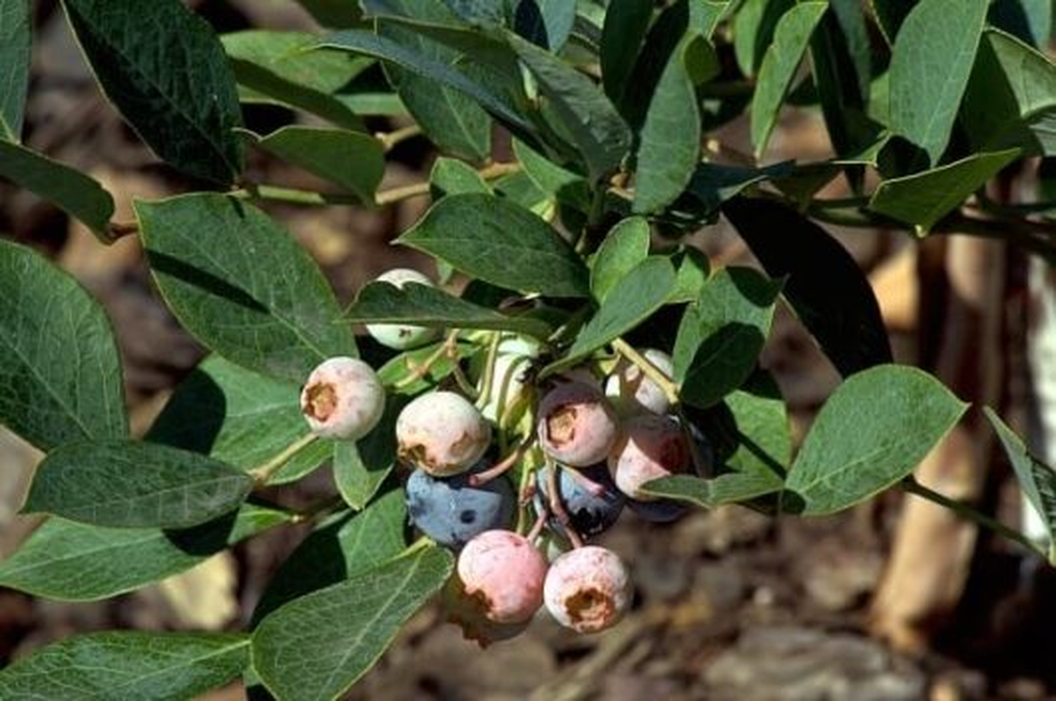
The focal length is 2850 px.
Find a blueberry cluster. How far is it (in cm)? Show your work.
Position in the image: (548, 463)
Edges: (317, 371), (672, 518)
Size in pixels = sqrt((672 - 317)**2 + (518 - 371)**2) = 384 px
Real size ~ 5.1 cm
Distance from the camera = focal length * real size / size in pixels = 2850 * 5.1 / 384 = 37.9 cm
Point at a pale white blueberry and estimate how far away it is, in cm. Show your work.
Position in the image: (441, 435)
Edges: (397, 429), (491, 439)
Size in pixels = sqrt((491 - 397)**2 + (439 - 429)**2) = 95 px
Real size ~ 1.2 cm
Distance from the camera = focal length * real size / size in pixels = 2850 * 1.2 / 95 = 36.0 cm
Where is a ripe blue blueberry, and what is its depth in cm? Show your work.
Position in the image: (459, 506)
Edges: (407, 504), (515, 506)
Size in pixels = sqrt((515 - 407)**2 + (506 - 504)**2) = 108 px
Real size ~ 1.5 cm
Distance from the camera = focal length * real size / size in pixels = 2850 * 1.5 / 108 = 39.6 cm
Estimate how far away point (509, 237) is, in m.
0.387
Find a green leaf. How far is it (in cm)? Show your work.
Position in the image: (134, 484)
Edges: (32, 482), (250, 488)
Size in pixels = sqrt((250 - 32)**2 + (488 - 482)**2) = 218 px
Real size ~ 2.9 cm
Distance from the camera = focal length * real size / size in pixels = 2850 * 2.9 / 218 = 37.9 cm
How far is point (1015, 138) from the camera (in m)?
0.412
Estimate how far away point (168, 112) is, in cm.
40.8
